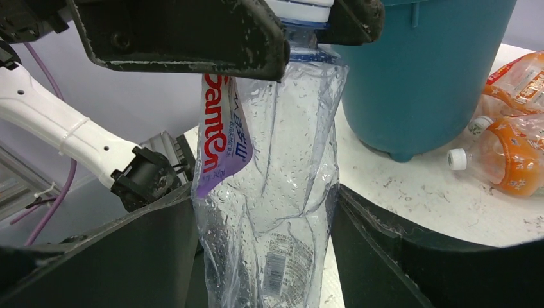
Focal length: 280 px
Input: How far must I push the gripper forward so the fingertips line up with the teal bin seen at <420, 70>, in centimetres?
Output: 20.0 cm.
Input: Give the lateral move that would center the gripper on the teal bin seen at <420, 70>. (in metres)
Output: Right 0.180 m.
